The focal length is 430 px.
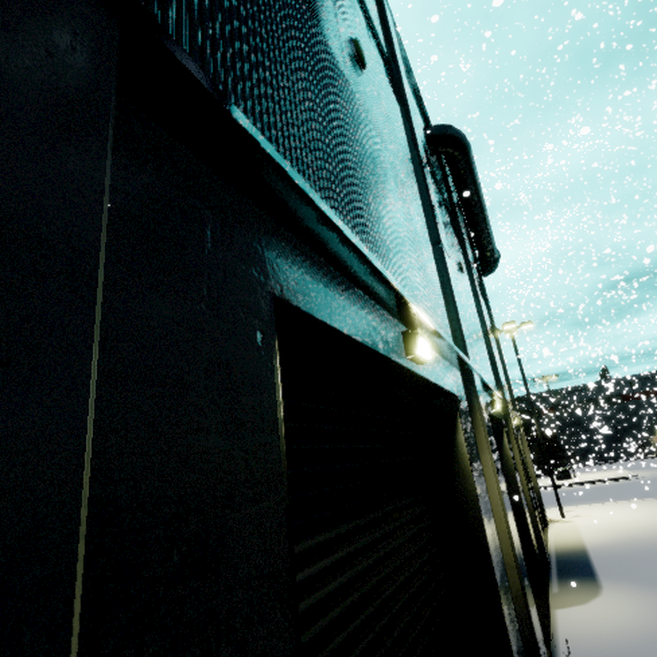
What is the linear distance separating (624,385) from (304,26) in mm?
71340

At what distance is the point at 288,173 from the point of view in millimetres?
2034

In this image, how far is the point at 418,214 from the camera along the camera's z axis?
770cm

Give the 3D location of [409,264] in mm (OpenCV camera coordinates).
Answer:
(1115, -872, 5724)

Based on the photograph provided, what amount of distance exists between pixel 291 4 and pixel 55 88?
3.54 meters

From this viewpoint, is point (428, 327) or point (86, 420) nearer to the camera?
point (86, 420)

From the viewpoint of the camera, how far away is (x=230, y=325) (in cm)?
178

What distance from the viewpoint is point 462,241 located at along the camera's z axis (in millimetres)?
16322

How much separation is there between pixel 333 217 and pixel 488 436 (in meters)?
5.83

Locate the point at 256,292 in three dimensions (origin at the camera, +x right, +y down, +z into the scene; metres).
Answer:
(-0.33, -0.17, 2.02)

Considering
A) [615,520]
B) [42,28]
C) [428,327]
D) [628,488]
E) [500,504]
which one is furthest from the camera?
[628,488]

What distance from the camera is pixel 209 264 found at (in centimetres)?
175

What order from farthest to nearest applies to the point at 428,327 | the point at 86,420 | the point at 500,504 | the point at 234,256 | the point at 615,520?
1. the point at 615,520
2. the point at 500,504
3. the point at 428,327
4. the point at 234,256
5. the point at 86,420

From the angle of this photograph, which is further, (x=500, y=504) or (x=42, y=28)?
(x=500, y=504)

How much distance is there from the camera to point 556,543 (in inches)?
626

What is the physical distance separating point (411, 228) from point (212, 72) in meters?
4.85

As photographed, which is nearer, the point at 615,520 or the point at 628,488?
the point at 615,520

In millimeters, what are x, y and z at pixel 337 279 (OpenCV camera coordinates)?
(71, -353, 3038)

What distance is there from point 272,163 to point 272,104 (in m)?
1.07

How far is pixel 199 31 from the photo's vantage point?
213 centimetres

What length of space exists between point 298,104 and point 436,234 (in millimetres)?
5571

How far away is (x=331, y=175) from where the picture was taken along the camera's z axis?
11.6 ft

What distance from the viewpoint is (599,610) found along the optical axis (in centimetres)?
921
